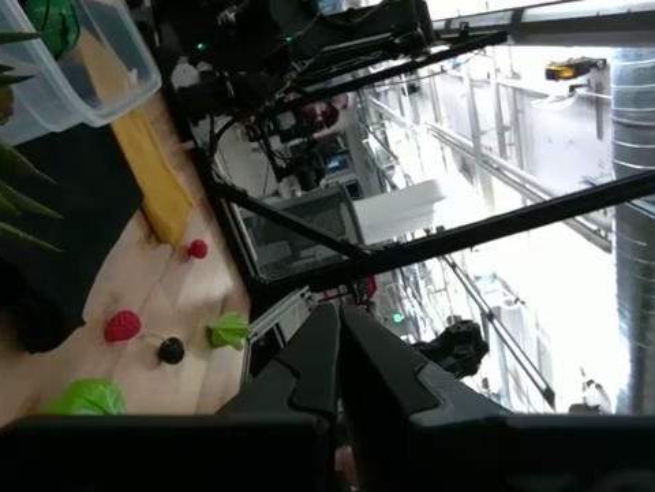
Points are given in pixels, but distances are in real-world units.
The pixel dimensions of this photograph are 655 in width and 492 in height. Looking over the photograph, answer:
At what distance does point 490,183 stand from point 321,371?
4993mm

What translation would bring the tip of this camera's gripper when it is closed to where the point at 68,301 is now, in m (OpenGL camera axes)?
(-0.164, -0.014, -0.154)

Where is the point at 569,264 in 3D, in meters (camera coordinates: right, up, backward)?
(2.134, -0.164, -4.007)

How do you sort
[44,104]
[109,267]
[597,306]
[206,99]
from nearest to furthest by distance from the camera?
[44,104]
[109,267]
[206,99]
[597,306]

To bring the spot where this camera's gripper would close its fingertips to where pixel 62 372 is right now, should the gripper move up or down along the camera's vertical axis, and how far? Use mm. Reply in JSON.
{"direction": "down", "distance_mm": 64}

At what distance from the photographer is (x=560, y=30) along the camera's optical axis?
2.61m

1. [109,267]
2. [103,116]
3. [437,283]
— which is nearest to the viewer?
[103,116]

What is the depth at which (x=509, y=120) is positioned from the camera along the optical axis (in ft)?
14.86

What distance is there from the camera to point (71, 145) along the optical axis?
354mm

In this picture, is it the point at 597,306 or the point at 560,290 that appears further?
the point at 560,290

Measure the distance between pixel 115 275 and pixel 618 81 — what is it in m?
3.27

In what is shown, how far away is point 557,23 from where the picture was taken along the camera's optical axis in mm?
2622

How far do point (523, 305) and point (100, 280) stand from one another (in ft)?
15.99

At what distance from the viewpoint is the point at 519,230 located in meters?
0.84

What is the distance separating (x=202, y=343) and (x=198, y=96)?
1.318 ft

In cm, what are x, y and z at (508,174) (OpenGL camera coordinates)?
(179.6, 71.3, -450.9)

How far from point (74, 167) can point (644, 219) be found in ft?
11.31

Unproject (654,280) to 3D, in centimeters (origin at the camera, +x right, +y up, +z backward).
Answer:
(220.1, -23.6, -307.9)

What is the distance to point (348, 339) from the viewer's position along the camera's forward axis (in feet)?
0.29

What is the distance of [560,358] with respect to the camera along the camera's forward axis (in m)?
4.42

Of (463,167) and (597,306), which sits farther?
(463,167)

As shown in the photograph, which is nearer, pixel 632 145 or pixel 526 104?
pixel 632 145

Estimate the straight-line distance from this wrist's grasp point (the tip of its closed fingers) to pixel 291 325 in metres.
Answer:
0.89

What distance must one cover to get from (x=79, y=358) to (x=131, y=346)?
73 millimetres

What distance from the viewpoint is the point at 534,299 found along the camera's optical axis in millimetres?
4575

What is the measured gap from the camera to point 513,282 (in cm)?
477.1

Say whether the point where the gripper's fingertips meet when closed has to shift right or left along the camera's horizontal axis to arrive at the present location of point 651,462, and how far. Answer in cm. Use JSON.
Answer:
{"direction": "right", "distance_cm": 2.3}
